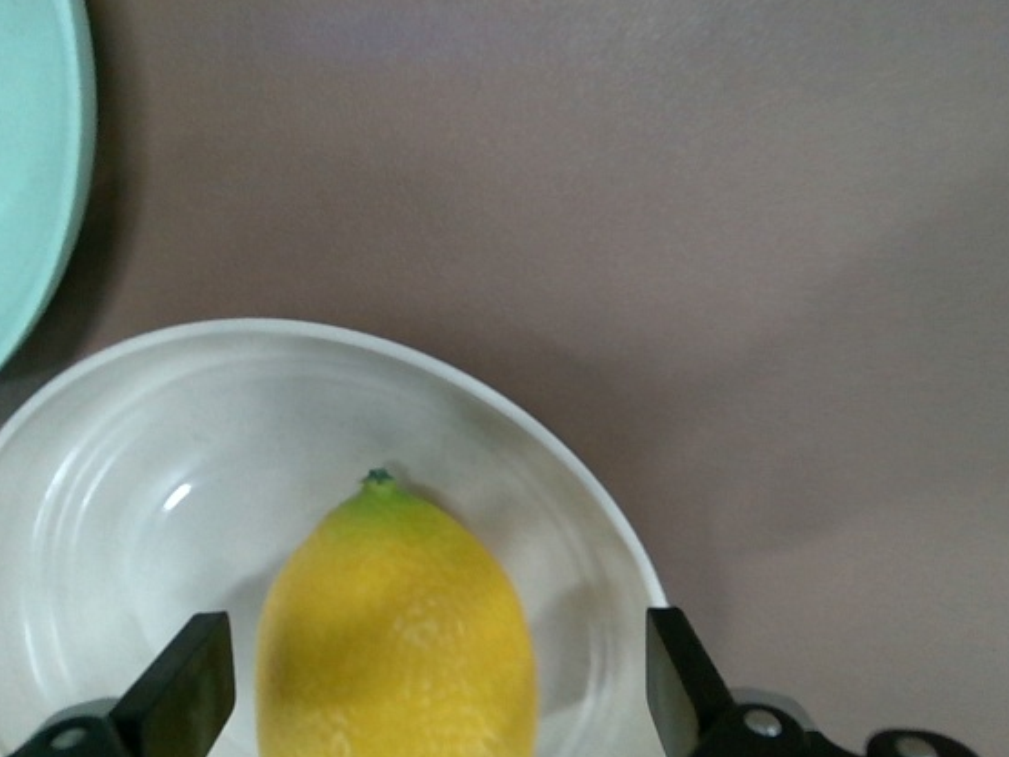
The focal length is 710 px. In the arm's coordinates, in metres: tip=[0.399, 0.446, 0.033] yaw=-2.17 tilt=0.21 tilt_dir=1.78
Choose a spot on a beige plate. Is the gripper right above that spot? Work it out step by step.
Beige plate: at (86, 526)
Where the gripper would land: (441, 619)
Offset right in the image ≈ -0.099 m
Offset up in the image ≈ 0.011 m
Image right, in the arm's axes = (cos(yaw), sin(yaw)) = (cos(-2.17), sin(-2.17)) = (-0.564, -0.826)
Image up, in the arm's axes = (-sin(yaw), cos(yaw)) = (0.826, -0.564)
Move = offset right * image right + offset up * image up = -0.099 * (-0.564, -0.826) + 0.011 * (0.826, -0.564) = (0.065, 0.076) m
Goal = tip + move = (0.399, 0.446) + (0.065, 0.076) = (0.464, 0.522) m
Distance to move = sqrt(0.065^2 + 0.076^2) = 0.100 m
Lined up (within 0.02 m)? 0.100 >= 0.02, so no
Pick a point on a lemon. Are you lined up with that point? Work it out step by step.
Lemon: at (397, 643)
Where the gripper would land: (441, 619)
Offset right in the image ≈ -0.003 m
Offset up in the image ≈ 0.014 m, ignoring height (the point only appears below the landing spot because of the viewpoint)
Image right, in the arm's axes = (cos(yaw), sin(yaw)) = (cos(-2.17), sin(-2.17)) = (-0.564, -0.826)
Image up, in the arm's axes = (-sin(yaw), cos(yaw)) = (0.826, -0.564)
Move = offset right * image right + offset up * image up = -0.003 * (-0.564, -0.826) + 0.014 * (0.826, -0.564) = (0.013, -0.005) m
Goal = tip + move = (0.399, 0.446) + (0.013, -0.005) = (0.412, 0.441) m
Distance to move = sqrt(0.013^2 + (-0.005)^2) = 0.014 m
Lined up (within 0.02 m)? 0.014 < 0.02, so yes
